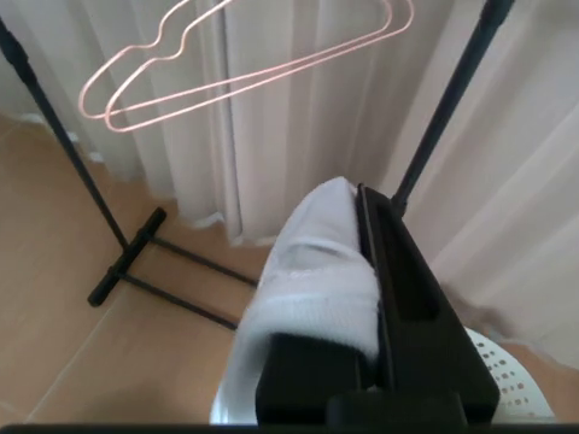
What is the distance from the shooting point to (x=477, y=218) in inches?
35.17

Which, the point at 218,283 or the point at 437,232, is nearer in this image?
the point at 437,232

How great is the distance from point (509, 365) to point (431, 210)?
475 mm

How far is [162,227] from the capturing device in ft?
4.973

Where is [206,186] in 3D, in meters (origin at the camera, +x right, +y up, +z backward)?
(-0.275, 0.104, -1.355)

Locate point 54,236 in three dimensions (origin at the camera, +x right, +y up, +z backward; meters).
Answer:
(-0.834, -0.071, -1.467)

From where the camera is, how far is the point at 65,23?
1.019 metres

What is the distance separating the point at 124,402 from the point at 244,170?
30.32 inches

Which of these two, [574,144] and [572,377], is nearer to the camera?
[574,144]

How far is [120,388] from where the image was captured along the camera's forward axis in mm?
1213

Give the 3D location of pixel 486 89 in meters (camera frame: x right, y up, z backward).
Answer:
(0.372, 0.240, -0.709)

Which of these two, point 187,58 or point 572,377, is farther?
point 572,377

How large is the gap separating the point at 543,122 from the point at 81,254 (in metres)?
1.442

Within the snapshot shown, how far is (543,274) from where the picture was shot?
3.170ft

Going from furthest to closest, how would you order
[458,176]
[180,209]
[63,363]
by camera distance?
[180,209] → [63,363] → [458,176]

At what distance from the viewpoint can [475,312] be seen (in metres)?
1.275

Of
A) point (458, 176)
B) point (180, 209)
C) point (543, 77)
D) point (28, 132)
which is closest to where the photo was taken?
point (543, 77)

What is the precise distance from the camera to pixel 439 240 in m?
1.038

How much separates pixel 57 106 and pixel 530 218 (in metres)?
1.531

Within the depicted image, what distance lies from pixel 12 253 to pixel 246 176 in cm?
90.8

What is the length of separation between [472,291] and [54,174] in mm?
1603

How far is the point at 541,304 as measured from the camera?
1.086 m

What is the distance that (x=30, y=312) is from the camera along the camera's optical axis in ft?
4.321
